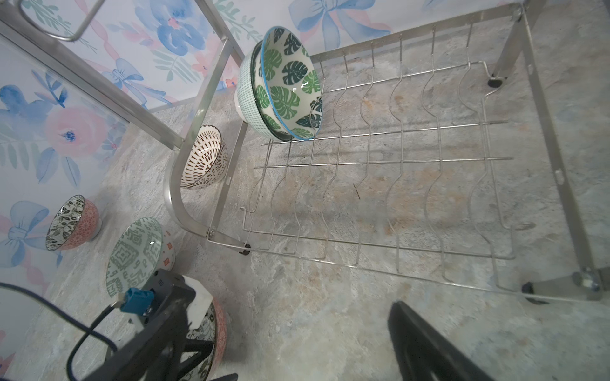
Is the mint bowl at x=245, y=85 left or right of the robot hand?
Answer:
left
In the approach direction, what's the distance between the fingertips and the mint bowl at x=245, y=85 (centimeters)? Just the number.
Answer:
19.8
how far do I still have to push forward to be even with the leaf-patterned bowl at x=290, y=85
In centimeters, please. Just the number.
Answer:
27.4
